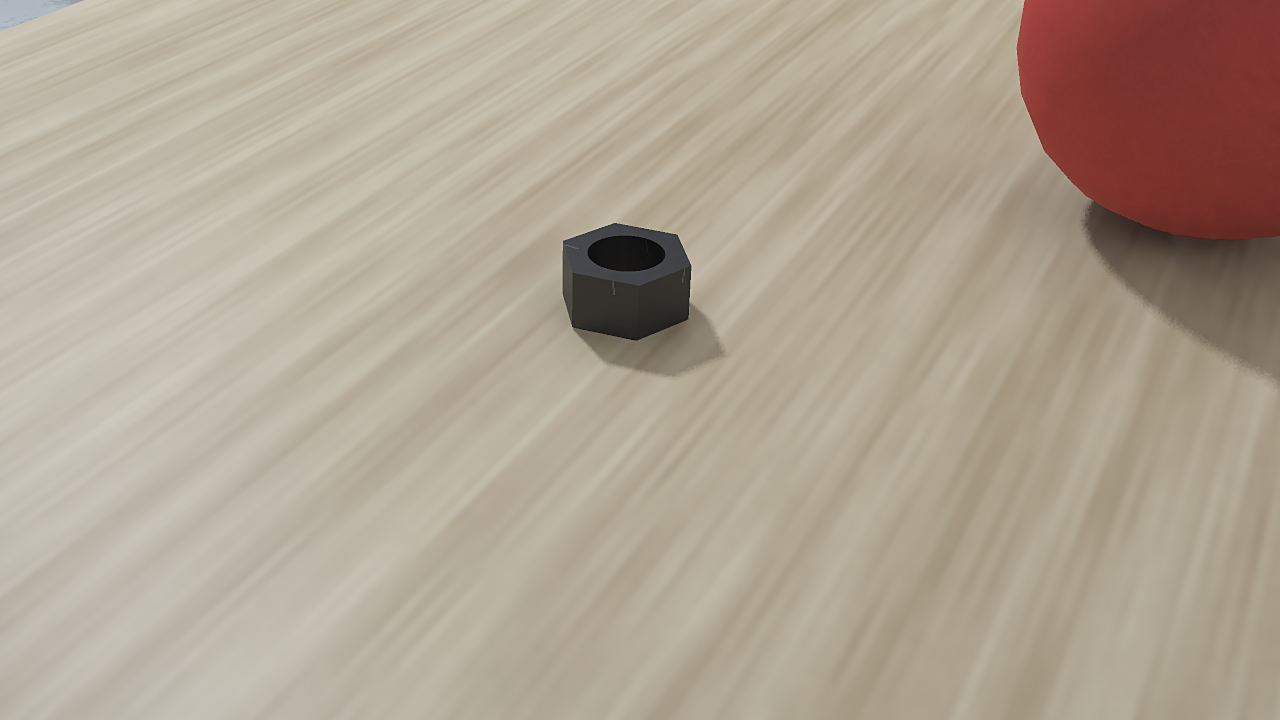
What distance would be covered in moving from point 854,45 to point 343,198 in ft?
0.464

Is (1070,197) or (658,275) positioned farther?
(1070,197)

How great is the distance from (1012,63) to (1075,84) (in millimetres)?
103

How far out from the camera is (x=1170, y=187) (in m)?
0.254

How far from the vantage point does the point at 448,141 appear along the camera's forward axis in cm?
30.6

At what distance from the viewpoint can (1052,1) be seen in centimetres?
26.0

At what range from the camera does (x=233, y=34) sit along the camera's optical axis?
35.6cm

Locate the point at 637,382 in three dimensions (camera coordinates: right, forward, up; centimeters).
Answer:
(0.0, 23.1, -0.3)

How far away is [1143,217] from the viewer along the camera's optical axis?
0.267 m

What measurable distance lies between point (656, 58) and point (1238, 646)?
0.686 feet

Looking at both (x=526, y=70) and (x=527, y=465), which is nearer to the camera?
(x=527, y=465)

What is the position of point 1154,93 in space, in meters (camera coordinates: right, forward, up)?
(0.084, 0.245, 0.043)

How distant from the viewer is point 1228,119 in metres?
0.242

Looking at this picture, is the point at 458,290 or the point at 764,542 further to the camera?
the point at 458,290

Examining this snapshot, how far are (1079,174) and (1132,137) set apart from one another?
0.059 feet

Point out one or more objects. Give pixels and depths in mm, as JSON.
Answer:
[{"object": "nut", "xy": [621, 292], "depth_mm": 237}]

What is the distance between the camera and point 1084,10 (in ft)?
0.828

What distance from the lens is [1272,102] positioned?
0.239 meters
